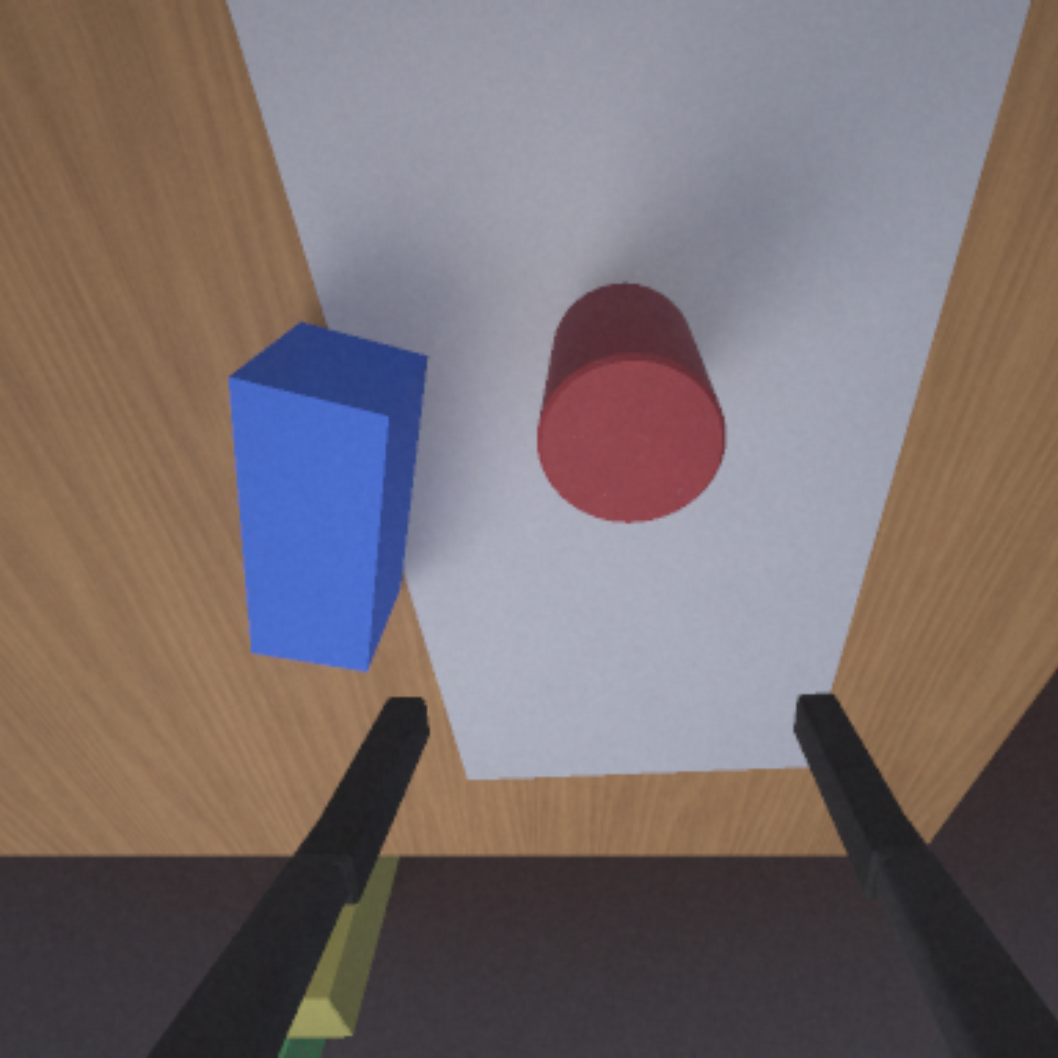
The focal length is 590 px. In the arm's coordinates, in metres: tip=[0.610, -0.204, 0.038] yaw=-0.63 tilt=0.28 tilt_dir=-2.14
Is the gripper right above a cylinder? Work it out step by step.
Cylinder: pixel (629, 409)
Spot straight below the gripper: (605, 436)
Gap right in the picture ≈ 0.006 m
Gap up in the picture ≈ 0.008 m
Picture right, in the arm's axes = (cos(yaw), sin(yaw)) = (cos(-0.63), sin(-0.63)) = (0.808, -0.589)
Picture up, in the arm's axes = (-sin(yaw), cos(yaw)) = (0.589, 0.808)
Move = gap right * picture right + gap up * picture up = 0.006 * (0.808, -0.589) + 0.008 * (0.589, 0.808) = (0.010, 0.003) m
Target = tip + move = (0.610, -0.204) + (0.010, 0.003) = (0.620, -0.201) m
Length of the move = sqrt(0.010^2 + 0.003^2) = 0.010 m
Lined up (within 0.02 m)? 0.010 < 0.02, so yes
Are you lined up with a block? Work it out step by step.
Block: pixel (326, 491)
Spot straight below the gripper: (605, 436)
Gap right in the picture ≈ -0.090 m
Gap up in the picture ≈ -0.030 m
Picture right, in the arm's axes = (cos(yaw), sin(yaw)) = (cos(-0.63), sin(-0.63)) = (0.808, -0.589)
Picture up, in the arm's axes = (-sin(yaw), cos(yaw)) = (0.589, 0.808)
Move = gap right * picture right + gap up * picture up = -0.090 * (0.808, -0.589) + (-0.030) * (0.589, 0.808) = (-0.090, 0.029) m
Target = tip + move = (0.610, -0.204) + (-0.090, 0.029) = (0.520, -0.175) m
Length of the move = sqrt((-0.090)^2 + 0.029^2) = 0.095 m
Lined up (within 0.02 m)? 0.095 >= 0.02, so no
